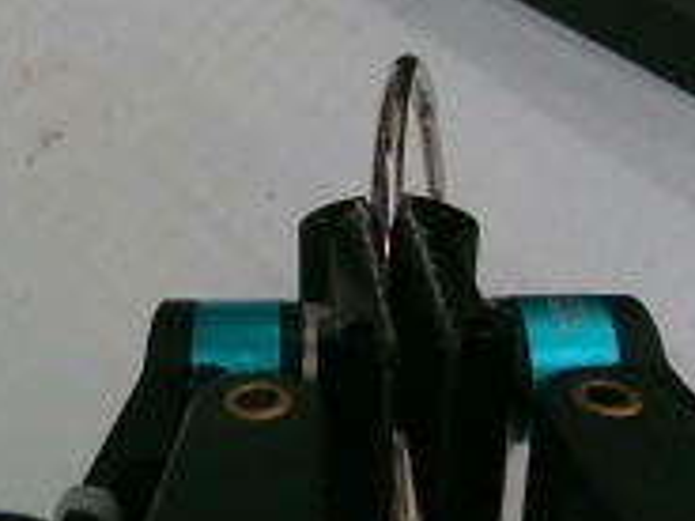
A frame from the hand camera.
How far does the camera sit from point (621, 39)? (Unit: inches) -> Looks like 10.7 inches.
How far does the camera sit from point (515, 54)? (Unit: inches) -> Looks like 11.0 inches.
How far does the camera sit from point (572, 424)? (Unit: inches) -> Looks like 2.8 inches.
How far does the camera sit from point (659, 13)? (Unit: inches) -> Looks like 9.9 inches.
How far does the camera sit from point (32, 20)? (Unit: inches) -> Looks like 11.9 inches.
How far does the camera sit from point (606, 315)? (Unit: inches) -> Looks like 3.5 inches.
